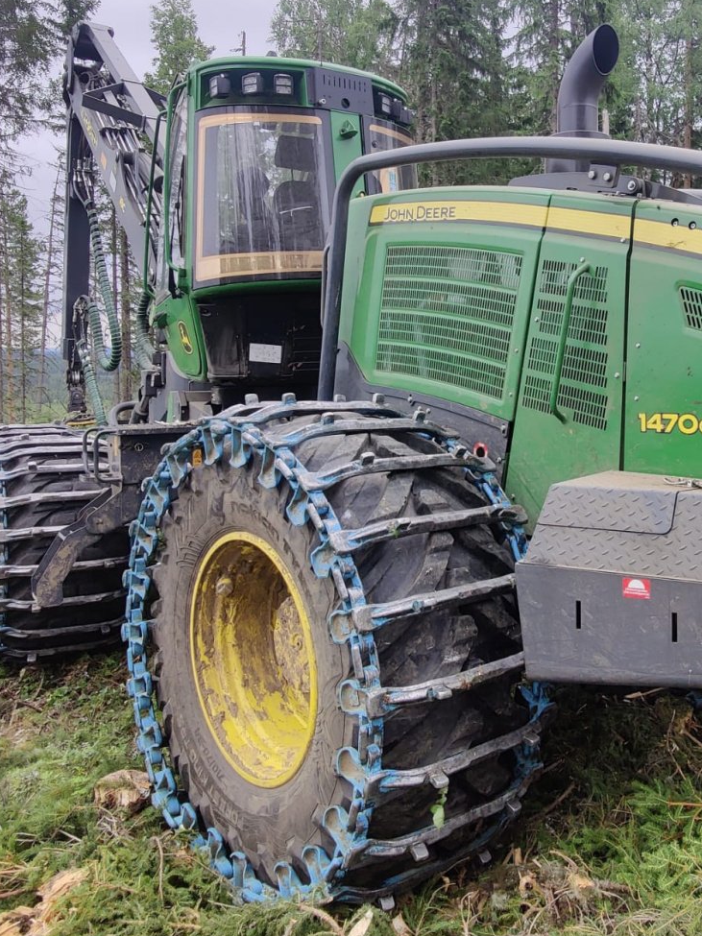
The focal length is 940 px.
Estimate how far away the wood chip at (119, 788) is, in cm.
357.8
